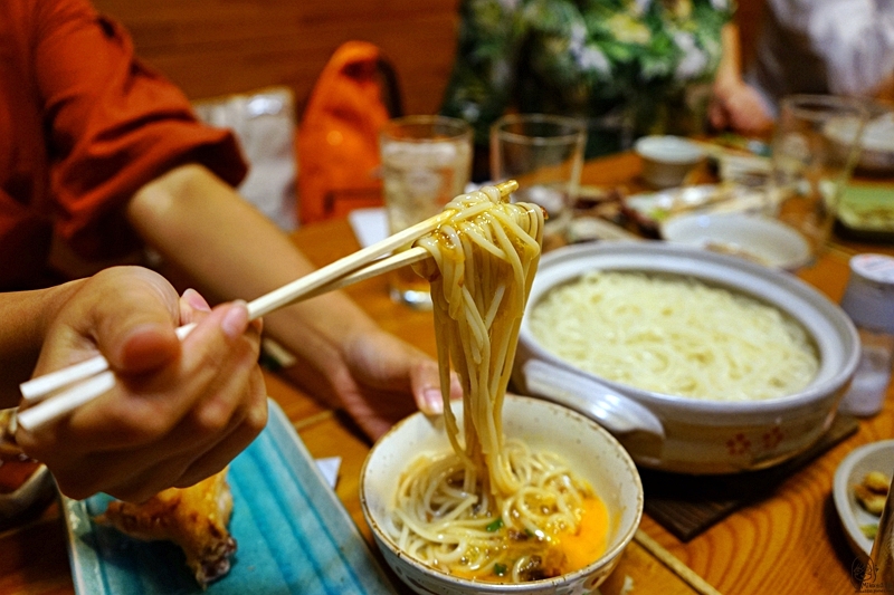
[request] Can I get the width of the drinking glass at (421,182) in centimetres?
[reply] 7.0 cm
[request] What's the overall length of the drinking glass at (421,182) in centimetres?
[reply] 16.2 cm
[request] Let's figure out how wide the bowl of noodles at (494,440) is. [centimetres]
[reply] 12.9 cm
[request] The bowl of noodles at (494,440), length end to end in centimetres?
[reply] 21.5 cm
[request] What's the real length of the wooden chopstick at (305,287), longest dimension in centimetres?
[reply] 21.9 cm
